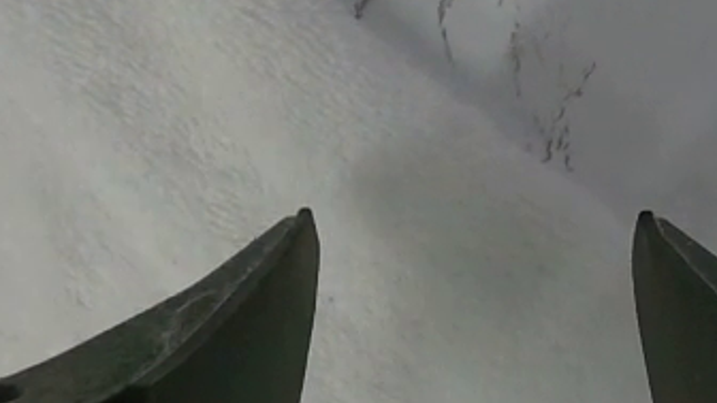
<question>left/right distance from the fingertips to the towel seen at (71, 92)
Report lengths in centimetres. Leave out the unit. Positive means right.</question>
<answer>-8</answer>
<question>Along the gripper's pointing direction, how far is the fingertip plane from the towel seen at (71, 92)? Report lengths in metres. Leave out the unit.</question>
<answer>0.04</answer>
